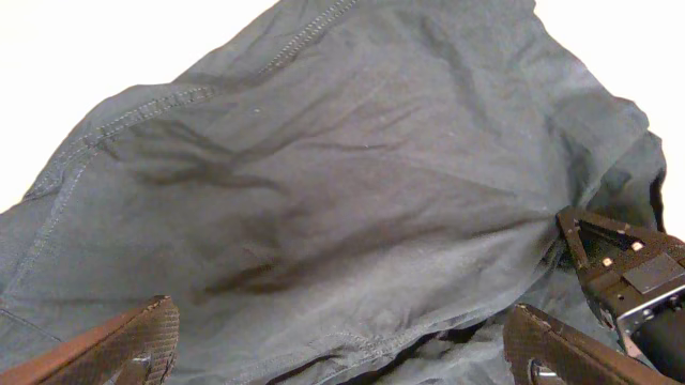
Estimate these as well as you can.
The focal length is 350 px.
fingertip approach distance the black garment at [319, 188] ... 17.8cm
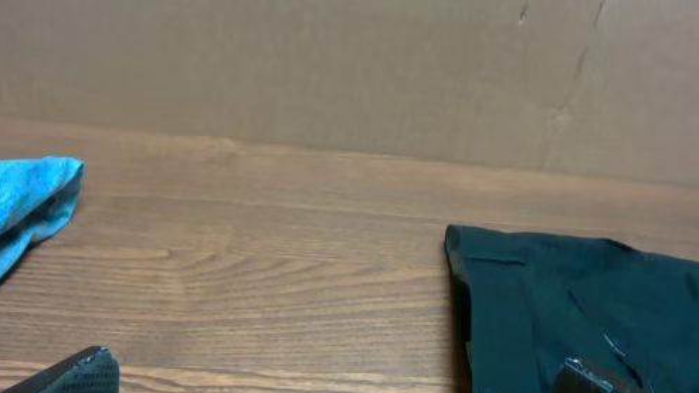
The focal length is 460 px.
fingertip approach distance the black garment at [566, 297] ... 22.1cm
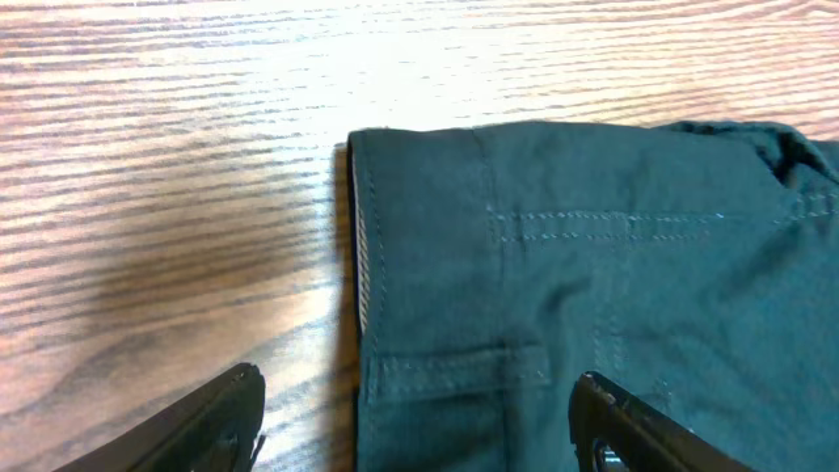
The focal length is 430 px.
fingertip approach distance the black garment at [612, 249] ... 5.6cm
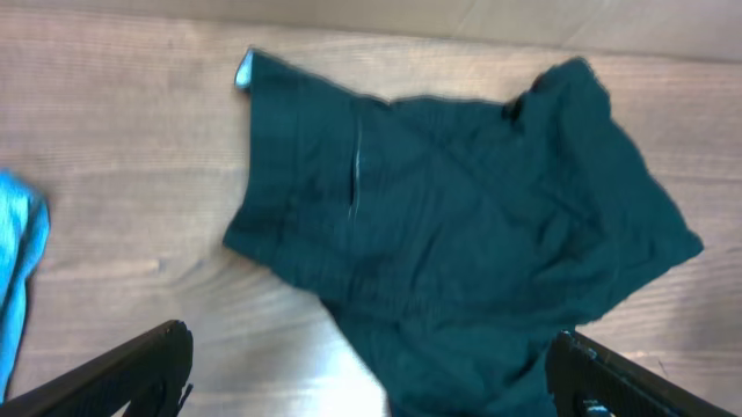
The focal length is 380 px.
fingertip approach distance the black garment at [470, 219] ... 27.5cm
